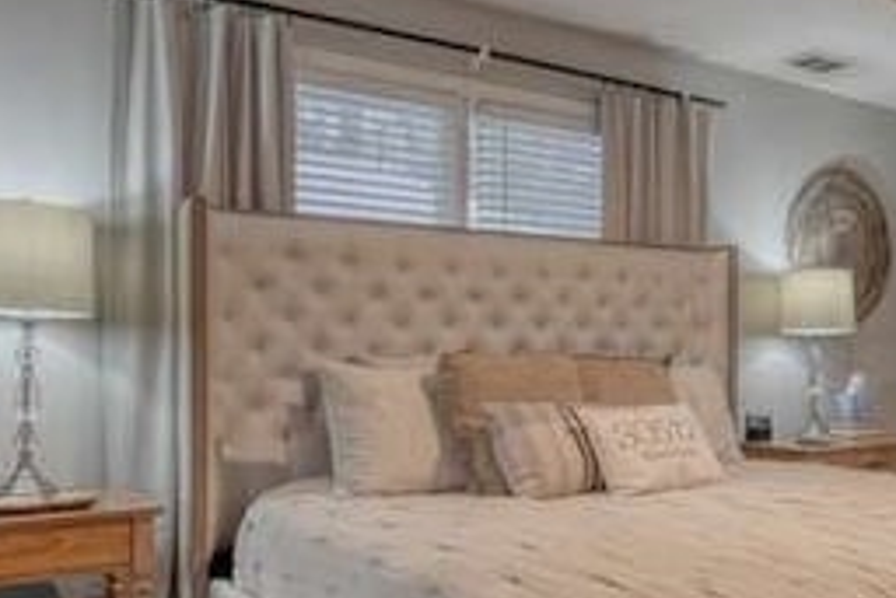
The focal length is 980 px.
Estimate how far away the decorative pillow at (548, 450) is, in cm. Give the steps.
Opposite edges: (489, 450), (590, 450)
True size ~ 29.8 cm
Size in the image = 590 - 489 = 101 px
Distance = focal length * true size / size in the image = 980 * 29.8 / 101 = 289.1 cm
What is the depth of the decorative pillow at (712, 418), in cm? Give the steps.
Opposite edges: (675, 362), (743, 459)
True size ~ 44.7 cm
Size in the image = sqrt((743 - 675)**2 + (459 - 362)**2) = 118 px
Distance = focal length * true size / size in the image = 980 * 44.7 / 118 = 371.2 cm
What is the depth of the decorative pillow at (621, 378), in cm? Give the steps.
Opposite edges: (579, 381), (673, 382)
True size ~ 32.2 cm
Size in the image = sqrt((673 - 579)**2 + (382 - 381)**2) = 94 px
Distance = focal length * true size / size in the image = 980 * 32.2 / 94 = 335.7 cm
